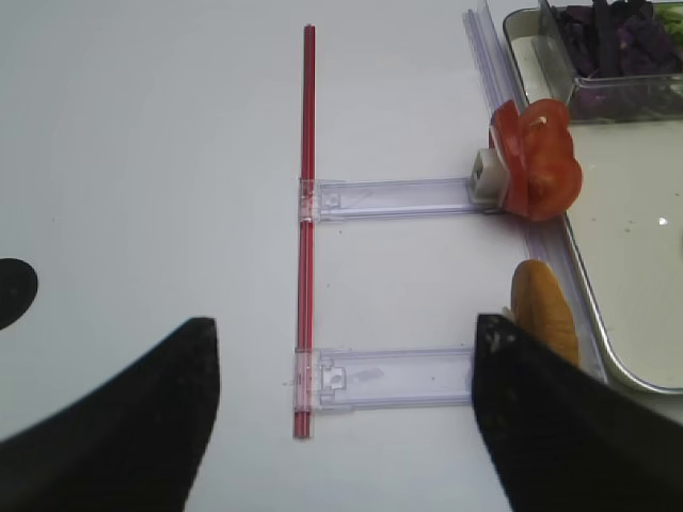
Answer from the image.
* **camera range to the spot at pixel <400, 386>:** 32.9 cm.
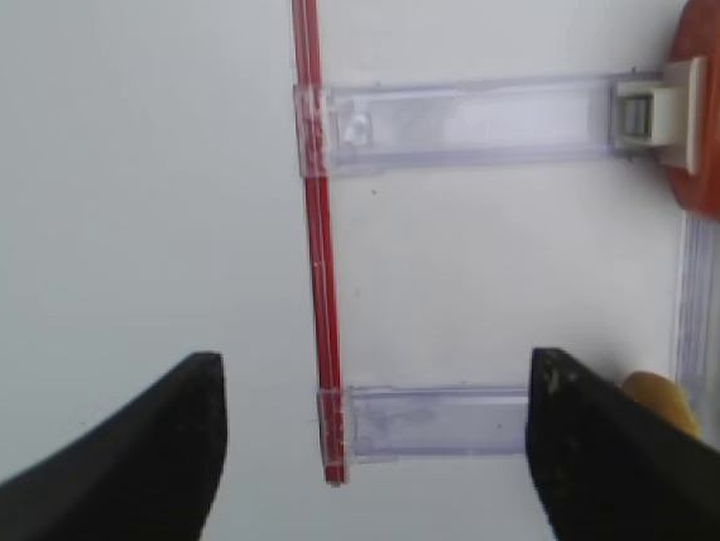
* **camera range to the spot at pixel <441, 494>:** 31.6 cm.
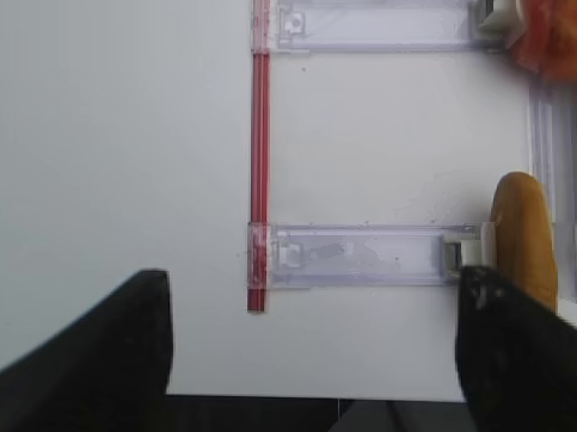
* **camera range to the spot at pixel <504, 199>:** 28.1 cm.
